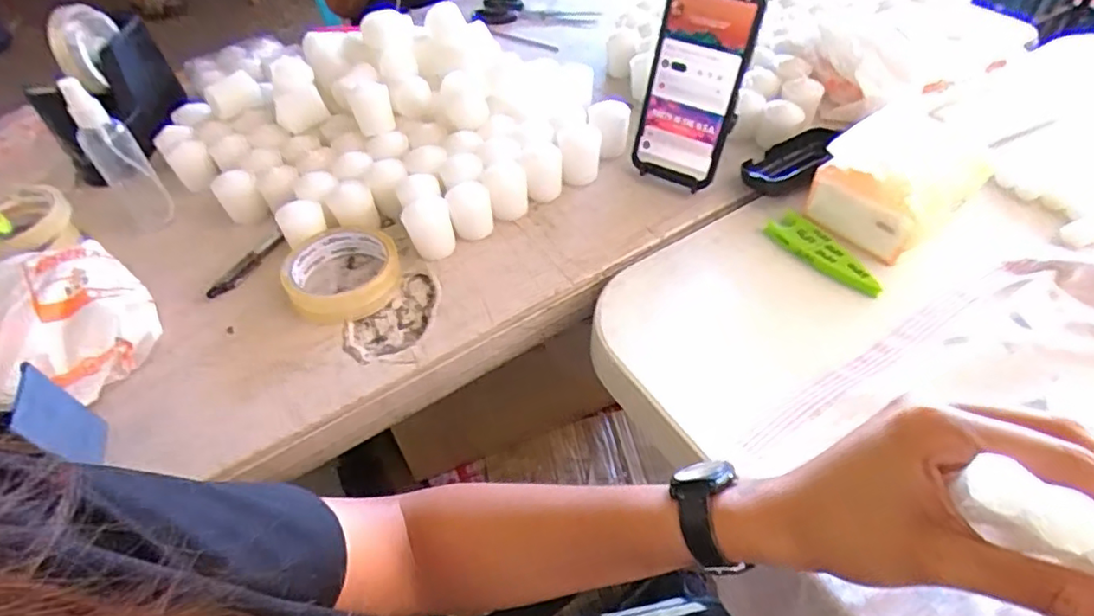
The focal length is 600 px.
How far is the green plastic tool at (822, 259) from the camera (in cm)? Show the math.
Opposite edges: (771, 219), (879, 295)
Actual size across the line of sight ≈ 10.8 cm
Size in the image = sqrt((879 - 771)^2 + (295 - 219)^2) = 132 px
Depth = focal length * actual size / size in the image = 600 * 10.8 / 132 = 49.1 cm
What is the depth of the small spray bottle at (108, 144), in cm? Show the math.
Opposite edges: (60, 78), (167, 225)
Actual size across the line of sight ≈ 16.2 cm
Size in the image = sqrt((167 - 60)^2 + (225 - 78)^2) = 182 px
Depth = focal length * actual size / size in the image = 600 * 16.2 / 182 = 53.4 cm
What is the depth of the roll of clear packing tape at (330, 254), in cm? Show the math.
Opposite edges: (279, 275), (401, 275)
Actual size across the line of sight ≈ 10.2 cm
Size in the image = 401 - 279 = 122 px
Depth = focal length * actual size / size in the image = 600 * 10.2 / 122 = 50.2 cm
